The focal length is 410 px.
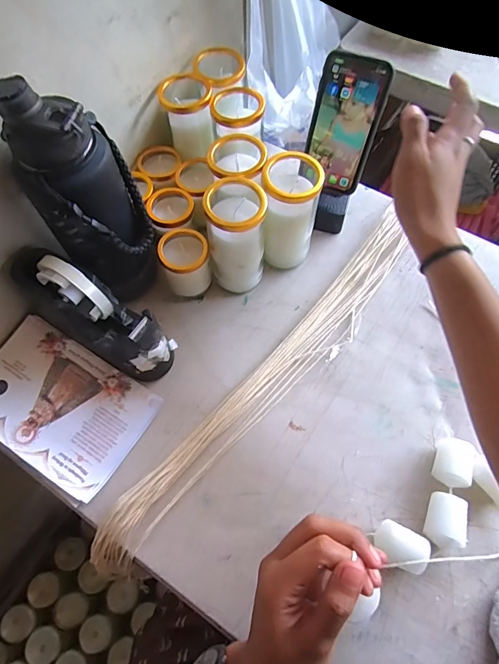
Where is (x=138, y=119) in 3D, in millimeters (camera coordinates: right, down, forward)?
(-145, -278, 530)

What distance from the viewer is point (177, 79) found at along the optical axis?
21.13 inches

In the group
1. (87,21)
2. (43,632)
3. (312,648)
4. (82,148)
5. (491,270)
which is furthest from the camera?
(43,632)

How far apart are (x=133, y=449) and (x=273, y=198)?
325 mm

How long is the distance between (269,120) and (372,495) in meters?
0.49

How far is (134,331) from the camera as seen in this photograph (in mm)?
413

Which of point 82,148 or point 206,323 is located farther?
point 206,323

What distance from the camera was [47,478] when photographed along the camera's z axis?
43.9cm

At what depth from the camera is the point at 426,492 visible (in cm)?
43.8

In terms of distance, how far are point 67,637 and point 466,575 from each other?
84.5 centimetres

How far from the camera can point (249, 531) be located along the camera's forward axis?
42.7cm

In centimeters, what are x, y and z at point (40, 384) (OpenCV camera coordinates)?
(-25.5, 6.4, 49.4)

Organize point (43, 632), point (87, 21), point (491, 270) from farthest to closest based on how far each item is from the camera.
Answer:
1. point (43, 632)
2. point (491, 270)
3. point (87, 21)

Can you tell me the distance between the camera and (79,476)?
1.455ft

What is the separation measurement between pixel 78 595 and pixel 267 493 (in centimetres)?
71.0

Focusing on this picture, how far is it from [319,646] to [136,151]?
1.867 feet

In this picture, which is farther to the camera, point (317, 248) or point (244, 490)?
point (317, 248)

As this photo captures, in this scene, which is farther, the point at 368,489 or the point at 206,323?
the point at 206,323

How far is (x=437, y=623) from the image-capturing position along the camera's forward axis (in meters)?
0.39

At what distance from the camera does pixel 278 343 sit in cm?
51.9

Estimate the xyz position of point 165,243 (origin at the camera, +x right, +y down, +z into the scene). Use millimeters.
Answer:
(-102, -107, 493)

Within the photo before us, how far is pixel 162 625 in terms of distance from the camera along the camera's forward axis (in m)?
0.48

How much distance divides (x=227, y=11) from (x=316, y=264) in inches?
15.10
